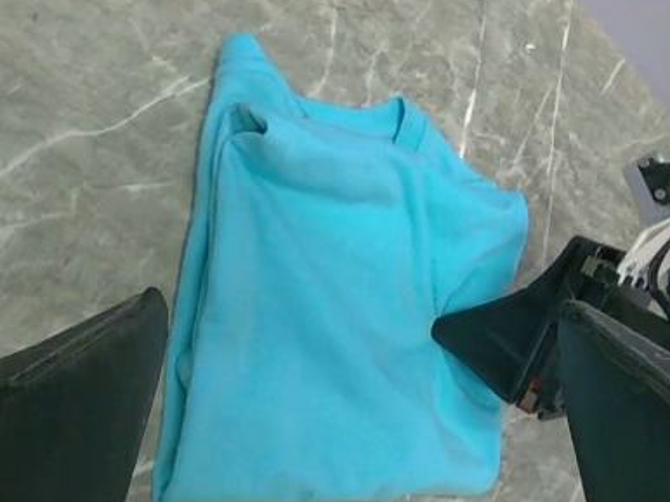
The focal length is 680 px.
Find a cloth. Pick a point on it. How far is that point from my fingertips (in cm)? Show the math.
Where the fingertips would meet: at (359, 312), depth ≈ 14.9 cm
Cloth: at (344, 228), depth ≈ 38.2 cm
Forward = object depth - fingertip depth = 38.2 - 14.9 = 23.3 cm
Right of the fingertips ≈ -1.7 cm
Down from the fingertips ≈ -2.0 cm
Straight-line distance = √(forward² + right² + down²) = √(23.3² + (-1.7)² + (-2.0)²) = 23.4 cm
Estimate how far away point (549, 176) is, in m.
0.55
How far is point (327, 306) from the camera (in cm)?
36.6
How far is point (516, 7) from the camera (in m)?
0.55
